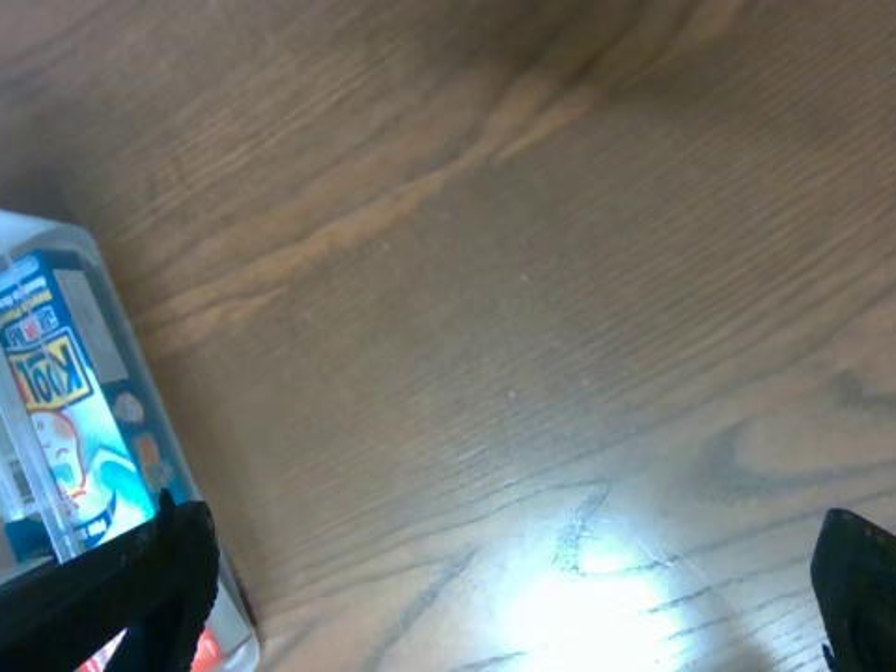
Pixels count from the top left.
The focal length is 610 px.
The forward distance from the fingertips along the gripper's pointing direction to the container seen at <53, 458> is 206 mm.
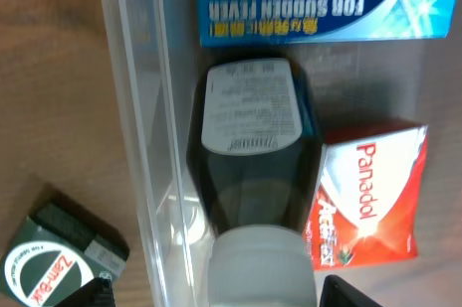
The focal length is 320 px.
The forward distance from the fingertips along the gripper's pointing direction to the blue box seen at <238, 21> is 74 mm.
